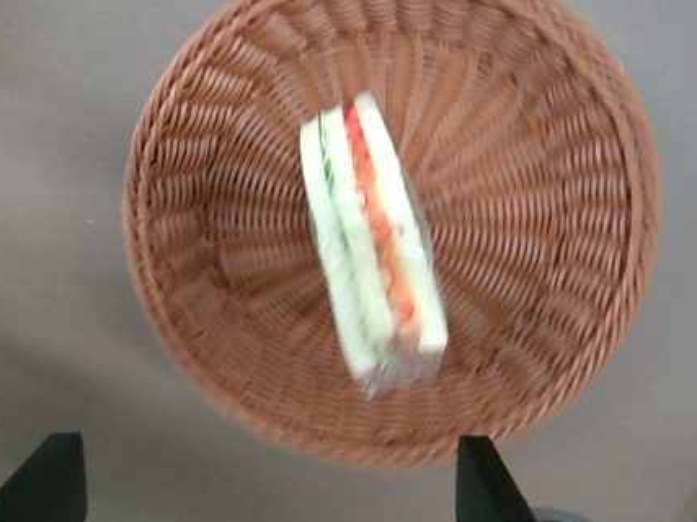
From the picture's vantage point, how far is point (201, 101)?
346 mm

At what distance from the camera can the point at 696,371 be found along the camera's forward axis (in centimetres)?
42.4

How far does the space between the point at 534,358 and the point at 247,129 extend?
0.718ft

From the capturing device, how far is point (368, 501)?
0.463 meters

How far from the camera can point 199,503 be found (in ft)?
1.538

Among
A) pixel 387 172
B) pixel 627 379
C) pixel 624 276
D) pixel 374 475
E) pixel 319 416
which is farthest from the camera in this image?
pixel 374 475

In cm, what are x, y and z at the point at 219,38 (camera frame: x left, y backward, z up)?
(6.6, -31.8, 11.4)

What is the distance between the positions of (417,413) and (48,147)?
28.9 centimetres

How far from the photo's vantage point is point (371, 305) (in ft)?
0.961

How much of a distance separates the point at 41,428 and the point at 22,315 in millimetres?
88

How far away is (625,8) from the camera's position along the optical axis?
36.3 centimetres

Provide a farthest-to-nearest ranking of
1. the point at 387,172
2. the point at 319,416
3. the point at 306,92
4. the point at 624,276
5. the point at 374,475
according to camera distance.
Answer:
1. the point at 374,475
2. the point at 319,416
3. the point at 306,92
4. the point at 624,276
5. the point at 387,172

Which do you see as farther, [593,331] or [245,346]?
[245,346]

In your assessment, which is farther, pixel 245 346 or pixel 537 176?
pixel 245 346

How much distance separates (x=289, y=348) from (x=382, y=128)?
0.159m

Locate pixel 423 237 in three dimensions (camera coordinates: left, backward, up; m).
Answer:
(-0.036, -0.310, 0.012)

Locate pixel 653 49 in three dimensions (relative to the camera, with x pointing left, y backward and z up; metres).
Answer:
(-0.176, -0.369, 0.123)

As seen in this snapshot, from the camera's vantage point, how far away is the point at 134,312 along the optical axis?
1.400ft

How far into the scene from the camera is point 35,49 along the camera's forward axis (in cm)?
37.9

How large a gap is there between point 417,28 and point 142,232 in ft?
0.626

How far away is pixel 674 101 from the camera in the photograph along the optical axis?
377 millimetres

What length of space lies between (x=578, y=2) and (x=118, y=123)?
28.5 cm
